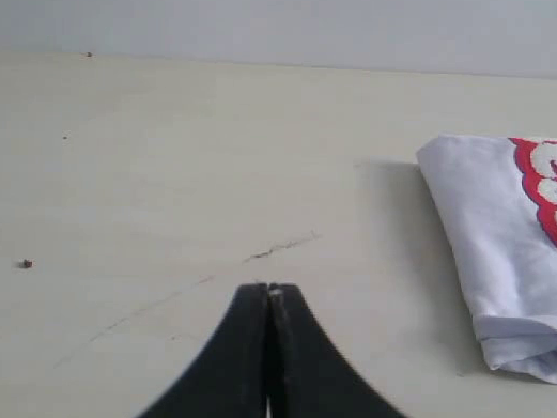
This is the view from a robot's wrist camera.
foreground pick, the white T-shirt at (524, 260) vs the spot at (455, 169): The white T-shirt at (524, 260)
depth at the spot at (209, 159): 0.49 metres
the spot at (280, 182) behind the spot at (360, 406) (depth): 0.39 metres
the spot at (316, 284) or the spot at (545, 15) nearer camera: The spot at (316, 284)
the spot at (95, 61) depth from viewpoint: 0.65 metres
